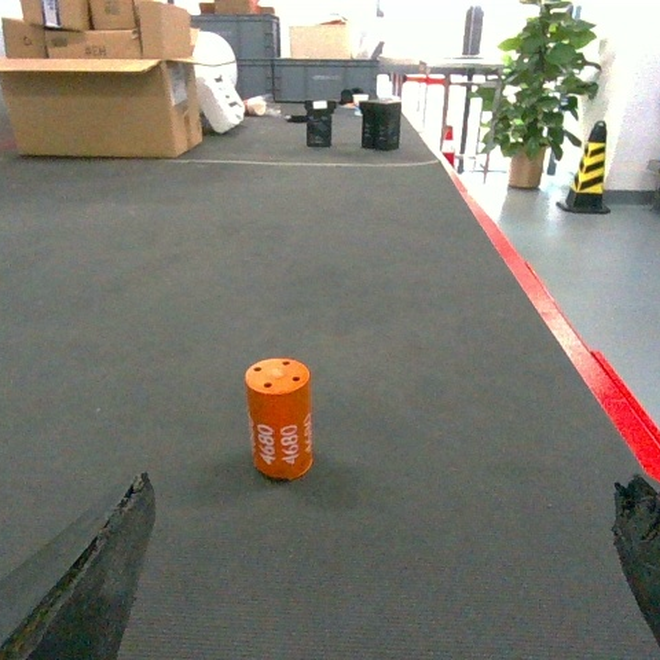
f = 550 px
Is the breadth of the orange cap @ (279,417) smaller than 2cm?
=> no
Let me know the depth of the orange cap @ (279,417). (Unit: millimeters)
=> The orange cap @ (279,417) is at a depth of 367mm.
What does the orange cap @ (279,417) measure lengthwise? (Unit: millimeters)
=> The maximum extent of the orange cap @ (279,417) is roughly 88mm.
